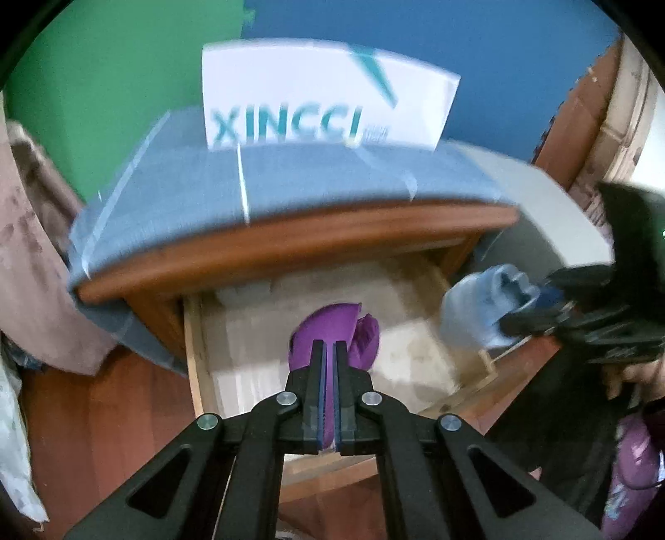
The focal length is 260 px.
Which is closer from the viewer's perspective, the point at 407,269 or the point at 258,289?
the point at 258,289

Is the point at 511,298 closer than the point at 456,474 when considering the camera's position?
No

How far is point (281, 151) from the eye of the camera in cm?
22.8

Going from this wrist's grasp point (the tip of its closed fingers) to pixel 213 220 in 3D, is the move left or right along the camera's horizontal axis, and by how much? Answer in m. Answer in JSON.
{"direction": "left", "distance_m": 0.073}

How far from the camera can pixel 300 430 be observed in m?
0.070

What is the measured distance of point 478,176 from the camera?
0.261 meters

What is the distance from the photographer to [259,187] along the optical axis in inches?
6.20

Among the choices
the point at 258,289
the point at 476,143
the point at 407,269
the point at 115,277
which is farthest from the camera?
the point at 476,143

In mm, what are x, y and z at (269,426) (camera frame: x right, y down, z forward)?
(-18, 43, 66)

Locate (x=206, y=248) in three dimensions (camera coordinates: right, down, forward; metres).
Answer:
(-0.081, -0.022, 0.153)

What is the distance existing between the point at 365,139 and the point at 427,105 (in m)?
0.092

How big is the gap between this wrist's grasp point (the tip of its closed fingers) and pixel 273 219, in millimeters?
91

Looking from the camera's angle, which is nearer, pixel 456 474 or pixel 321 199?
pixel 456 474

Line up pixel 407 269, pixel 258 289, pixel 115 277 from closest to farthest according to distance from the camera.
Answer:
pixel 115 277, pixel 258 289, pixel 407 269

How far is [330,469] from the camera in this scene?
0.168m

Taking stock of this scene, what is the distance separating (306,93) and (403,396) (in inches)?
15.28

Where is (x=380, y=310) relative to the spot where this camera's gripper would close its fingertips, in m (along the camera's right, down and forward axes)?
(0.077, 0.009, 0.267)

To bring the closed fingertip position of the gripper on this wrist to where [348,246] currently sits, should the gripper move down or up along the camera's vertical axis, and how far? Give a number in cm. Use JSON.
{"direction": "up", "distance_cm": 6.1}

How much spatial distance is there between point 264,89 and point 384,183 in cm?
15.4

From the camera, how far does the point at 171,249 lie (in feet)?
0.470

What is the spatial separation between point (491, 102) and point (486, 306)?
2.276ft

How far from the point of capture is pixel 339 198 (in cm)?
17.0

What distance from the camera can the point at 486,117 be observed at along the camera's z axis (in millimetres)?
509

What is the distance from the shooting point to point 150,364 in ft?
1.686

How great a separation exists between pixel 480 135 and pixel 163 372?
42.02 inches

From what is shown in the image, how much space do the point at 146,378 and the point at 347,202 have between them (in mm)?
647

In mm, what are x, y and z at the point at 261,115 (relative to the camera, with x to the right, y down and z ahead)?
(-71, -170, 214)
